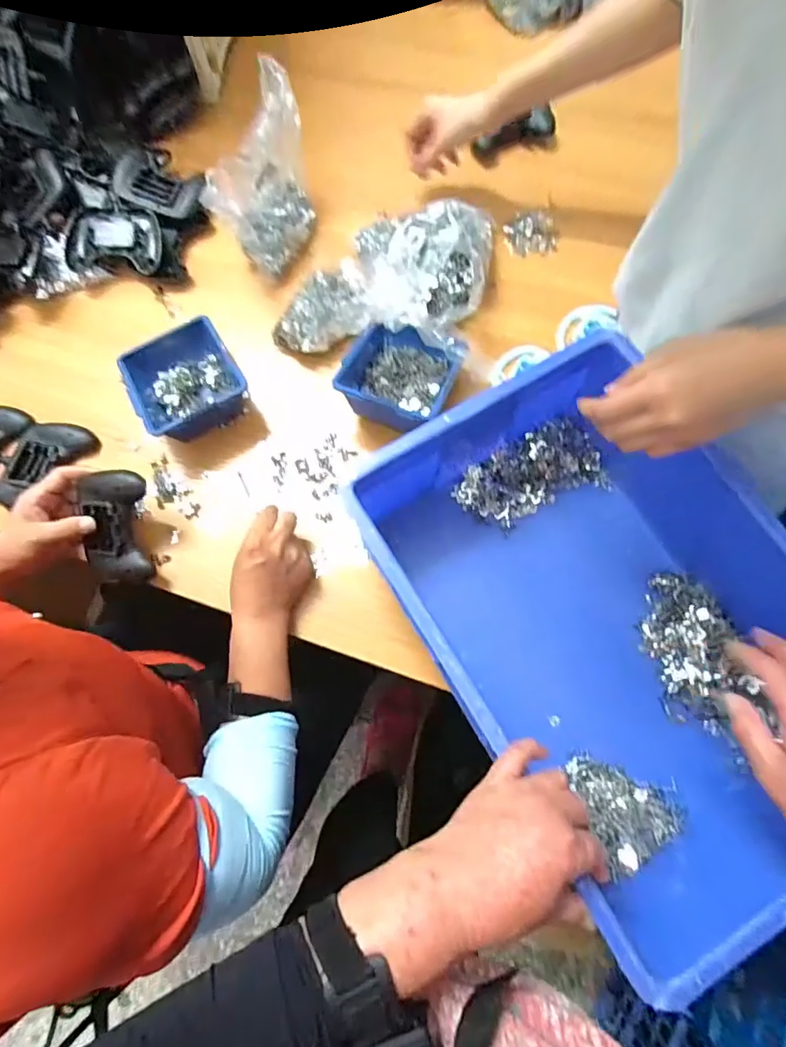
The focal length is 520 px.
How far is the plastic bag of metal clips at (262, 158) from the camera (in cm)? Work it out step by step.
Opposite edges: (258, 58), (290, 267)
Physical size ≈ 26.8 cm
Size in the image = √((290 − 258)² + (267 − 58)²) = 211 px
Depth = focal length × physical size ÷ size in the image = 520 × 26.8 ÷ 211 = 66.0 cm
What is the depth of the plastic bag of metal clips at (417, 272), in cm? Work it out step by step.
Opposite edges: (357, 256), (493, 256)
Physical size ≈ 17.0 cm
Size in the image = 493 − 357 = 136 px
Depth = focal length × physical size ÷ size in the image = 520 × 17.0 ÷ 136 = 65.0 cm
